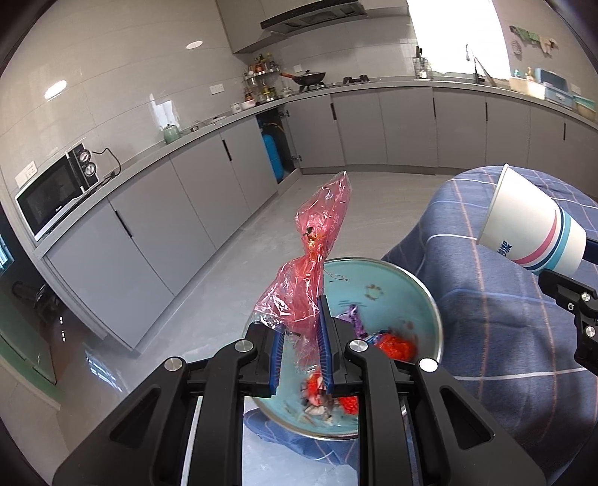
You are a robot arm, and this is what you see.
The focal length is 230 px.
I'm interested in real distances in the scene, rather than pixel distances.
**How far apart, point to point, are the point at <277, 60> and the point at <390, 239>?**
About 2.28 meters apart.

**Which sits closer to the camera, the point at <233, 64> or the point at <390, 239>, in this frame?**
The point at <390, 239> sits closer.

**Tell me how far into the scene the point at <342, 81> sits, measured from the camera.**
1.87 meters.

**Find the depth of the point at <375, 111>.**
Around 1.50 meters.

